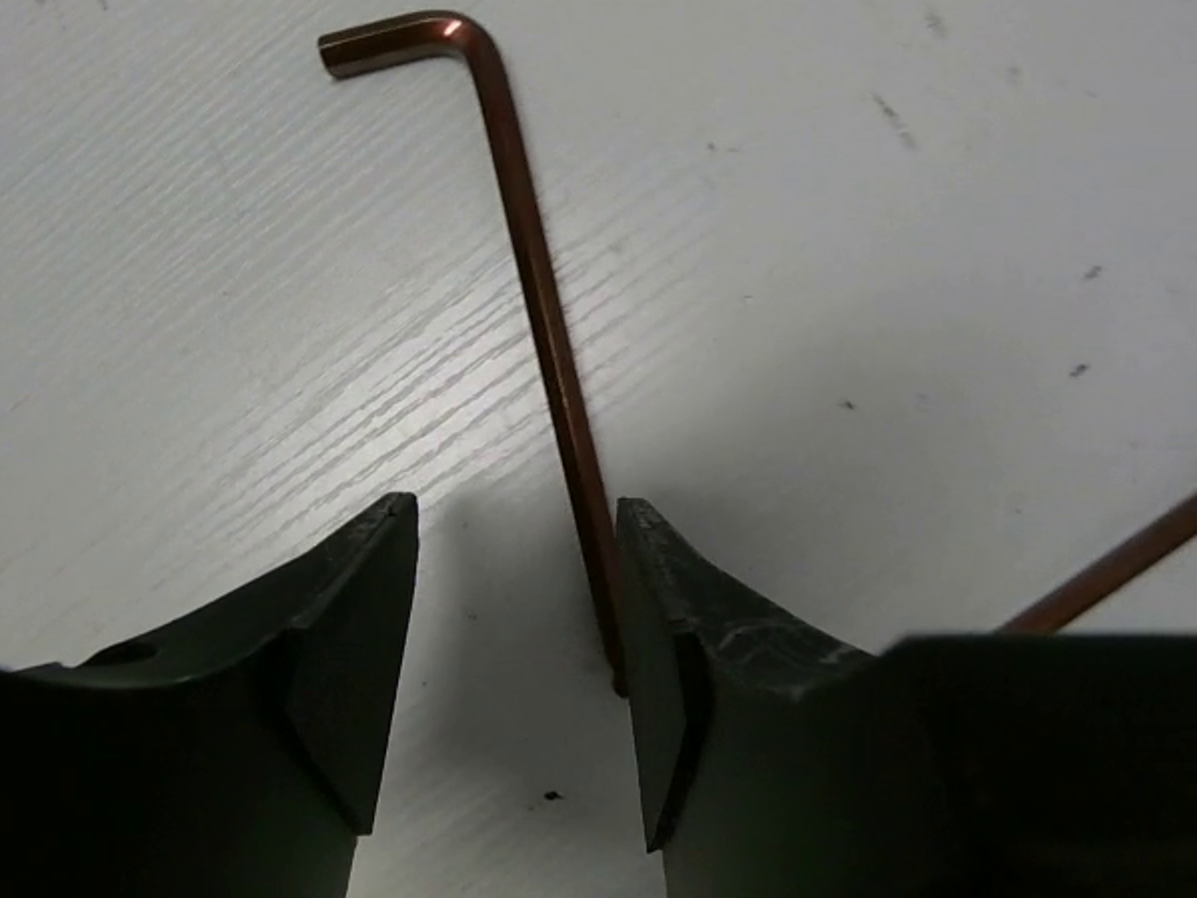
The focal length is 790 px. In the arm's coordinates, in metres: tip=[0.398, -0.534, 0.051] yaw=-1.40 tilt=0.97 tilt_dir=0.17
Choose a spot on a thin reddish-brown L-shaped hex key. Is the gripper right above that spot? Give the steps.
Thin reddish-brown L-shaped hex key: pixel (403, 39)
Spot straight below the gripper: (518, 510)
Error right in the picture ≈ -0.026 m
Error up in the picture ≈ 0.107 m
Picture right, in the arm's axes = (cos(yaw), sin(yaw)) = (cos(-1.40), sin(-1.40)) = (0.170, -0.985)
Picture up, in the arm's axes = (-sin(yaw), cos(yaw)) = (0.985, 0.170)
Move = error right · picture right + error up · picture up = -0.026 · (0.170, -0.985) + 0.107 · (0.985, 0.170) = (0.101, 0.044) m
Goal = tip + move = (0.398, -0.534) + (0.101, 0.044) = (0.499, -0.490) m
Distance to move = √(0.101² + 0.044²) = 0.110 m
Lined up (within 0.02 m)? 0.110 ≥ 0.02, so no
